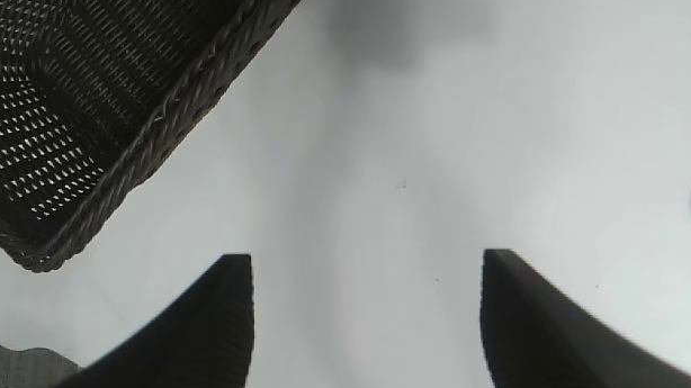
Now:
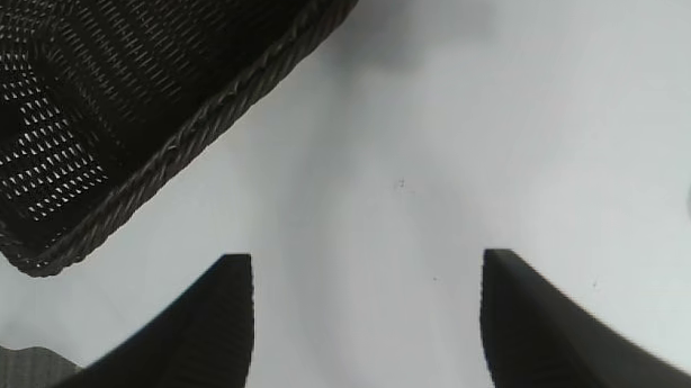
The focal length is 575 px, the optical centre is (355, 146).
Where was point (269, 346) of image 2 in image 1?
[269, 346]
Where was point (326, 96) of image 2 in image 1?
[326, 95]
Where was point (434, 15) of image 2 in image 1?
[435, 14]
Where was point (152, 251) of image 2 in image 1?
[153, 250]
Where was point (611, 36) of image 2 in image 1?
[613, 35]
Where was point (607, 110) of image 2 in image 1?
[608, 110]
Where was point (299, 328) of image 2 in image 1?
[300, 328]
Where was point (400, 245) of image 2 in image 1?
[400, 245]
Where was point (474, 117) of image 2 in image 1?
[474, 117]
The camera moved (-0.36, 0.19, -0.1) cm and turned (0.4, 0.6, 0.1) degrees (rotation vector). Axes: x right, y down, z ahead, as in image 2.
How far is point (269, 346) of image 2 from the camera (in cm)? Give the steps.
In image 1: (269, 346)
Lens distortion: small
With the camera's turn undone = (269, 346) rotated by (-0.4, -0.6, -0.1) degrees = (263, 351)
Parallax in x = 263 - 269 = -6 px, too small to triangulate
Estimated depth ≈ 35.6 cm
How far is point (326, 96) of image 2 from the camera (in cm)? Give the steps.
In image 1: (326, 95)
Lens distortion: small
With the camera's turn undone = (326, 95) rotated by (-0.4, -0.6, -0.1) degrees = (320, 99)
Parallax in x = 320 - 326 = -6 px, too small to triangulate
Estimated depth ≈ 32.9 cm
